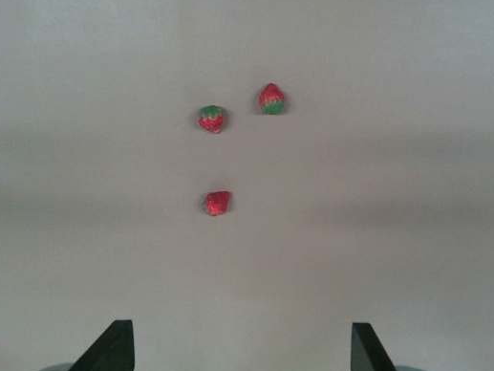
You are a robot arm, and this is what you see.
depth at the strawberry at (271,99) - 18 inches
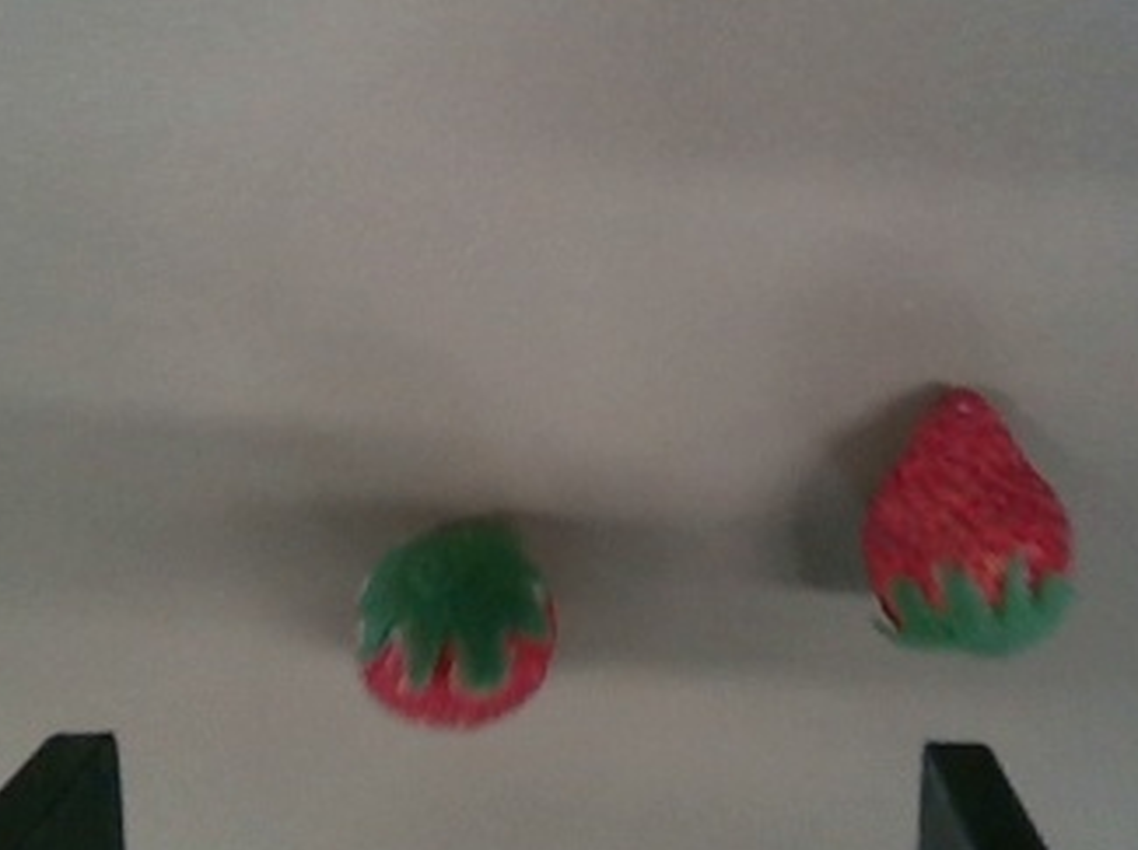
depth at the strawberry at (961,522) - 8 inches
